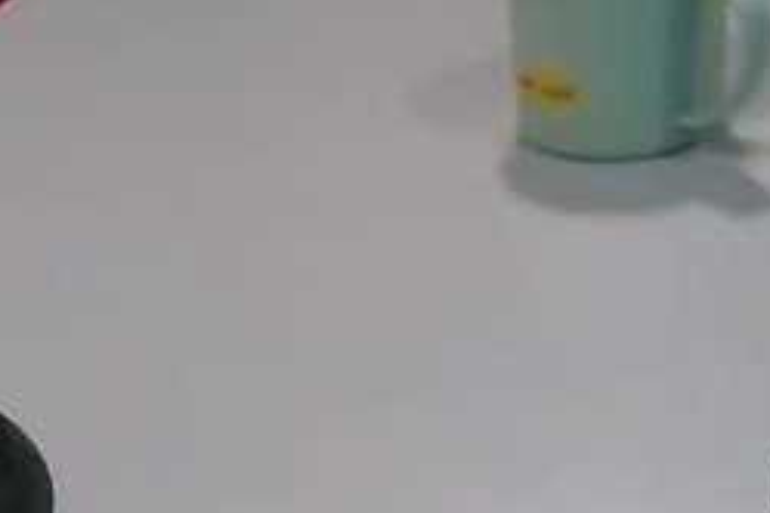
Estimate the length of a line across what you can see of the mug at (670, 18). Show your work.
Physical size ≈ 8.5 cm
Edges: (512, 31), (768, 11)
Size in pixels = √((768 − 512)² + (31 − 11)²) = 257 px
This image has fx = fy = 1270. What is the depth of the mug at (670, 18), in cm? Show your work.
Depth = focal length × physical size ÷ size in pixels = 1270 × 8.5 ÷ 257 = 42.0 cm
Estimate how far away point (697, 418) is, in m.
0.321
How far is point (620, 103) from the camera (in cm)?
43.0
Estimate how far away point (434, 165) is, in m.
0.466
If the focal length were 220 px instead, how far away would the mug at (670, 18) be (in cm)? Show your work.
Depth = focal length × physical size ÷ size in pixels = 220 × 8.5 ÷ 257 = 7.3 cm
